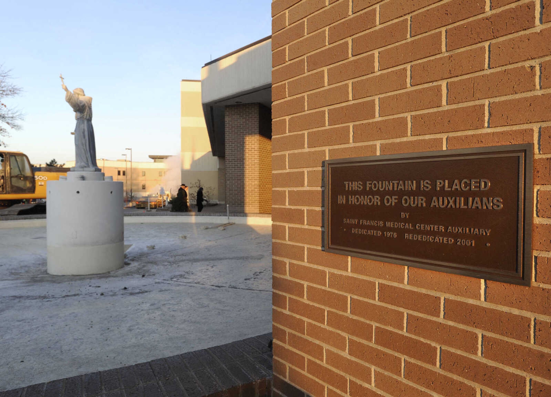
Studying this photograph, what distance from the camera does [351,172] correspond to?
2.01 metres

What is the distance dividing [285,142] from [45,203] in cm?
2419

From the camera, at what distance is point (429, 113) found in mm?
1673

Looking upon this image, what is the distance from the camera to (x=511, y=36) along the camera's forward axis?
1.42m

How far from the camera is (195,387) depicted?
102 inches

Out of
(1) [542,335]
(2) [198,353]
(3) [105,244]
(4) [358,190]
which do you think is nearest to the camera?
(1) [542,335]

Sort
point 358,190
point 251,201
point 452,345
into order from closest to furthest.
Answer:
point 452,345, point 358,190, point 251,201

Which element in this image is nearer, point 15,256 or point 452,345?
point 452,345

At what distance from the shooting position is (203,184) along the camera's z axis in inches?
1489

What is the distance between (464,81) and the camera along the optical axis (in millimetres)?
1558

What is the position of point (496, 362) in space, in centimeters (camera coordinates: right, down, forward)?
(86, 64, 148)

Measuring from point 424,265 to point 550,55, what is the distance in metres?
0.92

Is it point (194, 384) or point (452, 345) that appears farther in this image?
point (194, 384)

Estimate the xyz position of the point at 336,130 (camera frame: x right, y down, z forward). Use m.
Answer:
(0.33, -0.37, 2.08)

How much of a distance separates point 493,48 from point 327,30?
3.11ft

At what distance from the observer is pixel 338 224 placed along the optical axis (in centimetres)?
208

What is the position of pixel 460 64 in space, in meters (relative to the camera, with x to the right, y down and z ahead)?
(0.76, -0.55, 1.57)

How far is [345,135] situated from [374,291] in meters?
0.82

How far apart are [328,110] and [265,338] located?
2168 mm

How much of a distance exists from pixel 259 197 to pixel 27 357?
1488cm

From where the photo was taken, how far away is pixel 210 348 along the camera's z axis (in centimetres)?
322

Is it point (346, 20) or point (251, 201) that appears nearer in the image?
point (346, 20)

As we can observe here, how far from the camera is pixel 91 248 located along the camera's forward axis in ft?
23.5
